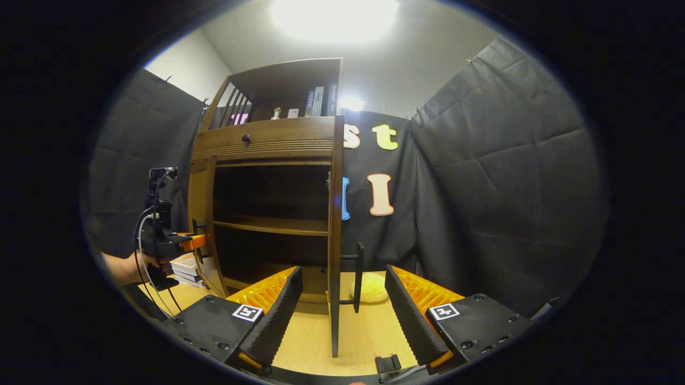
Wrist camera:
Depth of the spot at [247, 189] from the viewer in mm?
795 mm
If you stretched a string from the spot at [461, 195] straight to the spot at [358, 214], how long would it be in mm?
698 mm
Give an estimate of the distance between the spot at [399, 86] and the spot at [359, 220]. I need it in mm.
1536 mm
